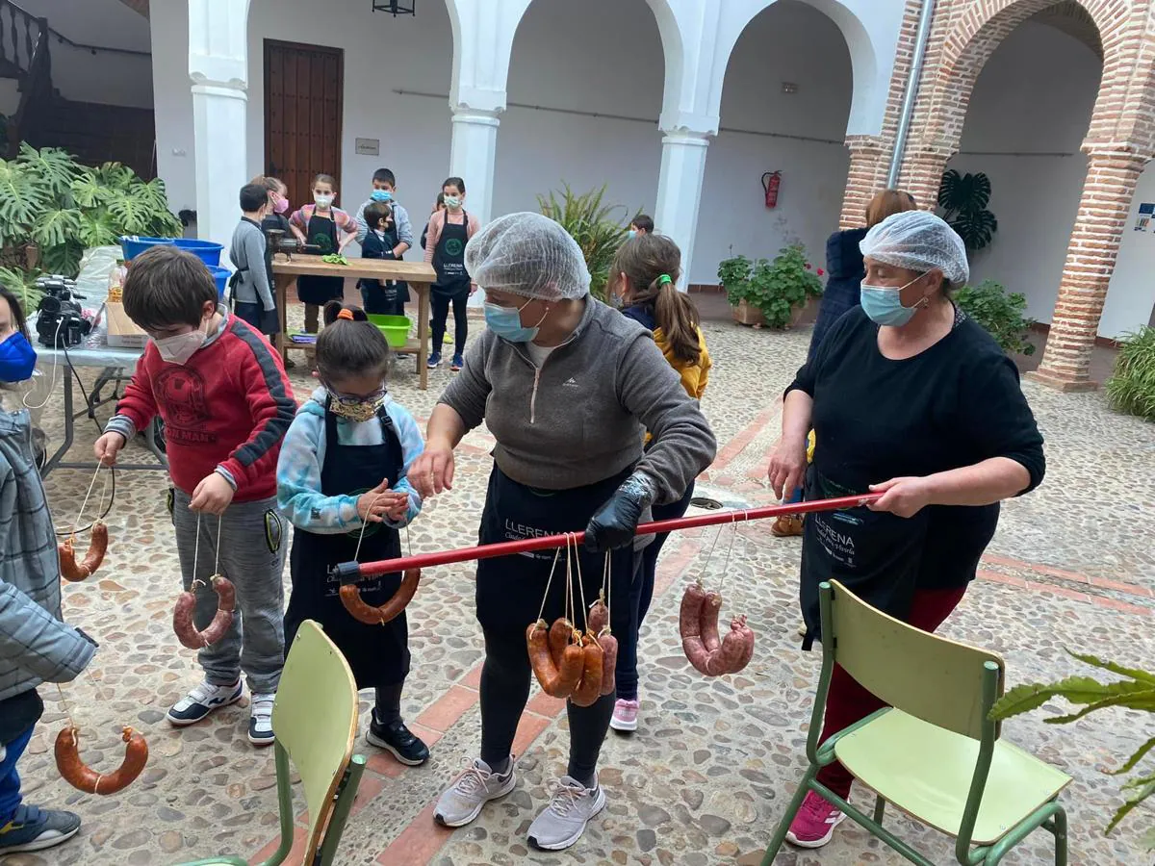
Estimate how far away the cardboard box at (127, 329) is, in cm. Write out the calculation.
Opposite edges: (120, 302), (120, 347)
True size ≈ 24.8 cm
Apparent size = 347 − 302 = 45 px
Focal length ≈ 830 px
Depth = focal length × true size ÷ apparent size = 830 × 24.8 ÷ 45 = 457.4 cm
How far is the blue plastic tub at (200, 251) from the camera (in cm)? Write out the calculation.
Opposite edges: (173, 241), (222, 251)
True size ≈ 32.2 cm
Apparent size = √((222 − 173)² + (251 − 241)²) = 50 px
Depth = focal length × true size ÷ apparent size = 830 × 32.2 ÷ 50 = 534.5 cm
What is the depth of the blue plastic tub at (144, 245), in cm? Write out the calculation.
Opposite edges: (124, 261), (174, 238)
True size ≈ 33.0 cm
Apparent size = √((174 − 124)² + (261 − 238)²) = 55 px
Depth = focal length × true size ÷ apparent size = 830 × 33.0 ÷ 55 = 498.0 cm
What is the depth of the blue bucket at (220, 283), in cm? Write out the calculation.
Opposite edges: (210, 265), (223, 300)
True size ≈ 22.5 cm
Apparent size = √((223 − 210)² + (300 − 265)²) = 37 px
Depth = focal length × true size ÷ apparent size = 830 × 22.5 ÷ 37 = 504.7 cm
